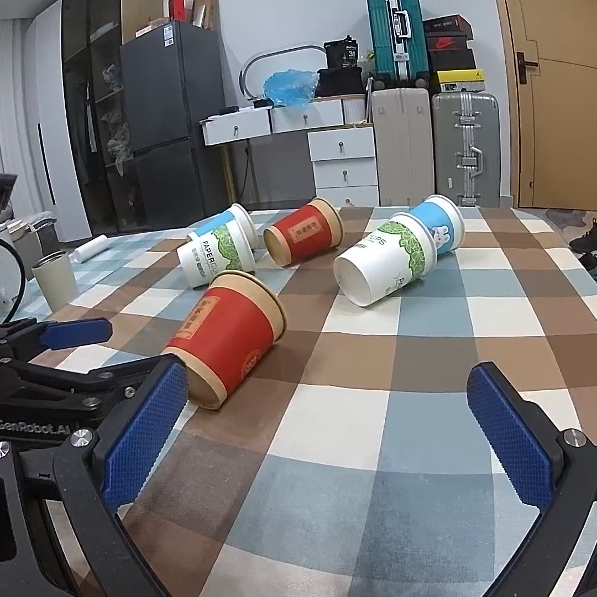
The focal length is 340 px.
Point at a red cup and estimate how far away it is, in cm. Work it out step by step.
Location: (233, 325)
Endpoints: (191, 310), (254, 365)
Span in pixels = √((254 - 191)² + (365 - 310)²) = 84 px
Physical span ≈ 6.0 cm
Distance from the camera = focal length × physical span / span in pixels = 340 × 6.0 / 84 = 24.3 cm
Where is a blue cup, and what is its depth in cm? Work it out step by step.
Location: (436, 213)
Endpoints: (425, 200), (458, 246)
Span in pixels = √((458 - 425)² + (246 - 200)²) = 57 px
Physical span ≈ 6.8 cm
Distance from the camera = focal length × physical span / span in pixels = 340 × 6.8 / 57 = 40.6 cm
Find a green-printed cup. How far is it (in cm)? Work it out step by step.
Location: (399, 252)
Endpoints: (343, 293), (428, 231)
Span in pixels = √((428 - 343)² + (293 - 231)²) = 105 px
Physical span ≈ 10.3 cm
Distance from the camera = focal length × physical span / span in pixels = 340 × 10.3 / 105 = 33.4 cm
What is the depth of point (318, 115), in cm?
166.5
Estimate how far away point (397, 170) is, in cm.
170.7
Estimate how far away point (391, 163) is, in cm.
169.7
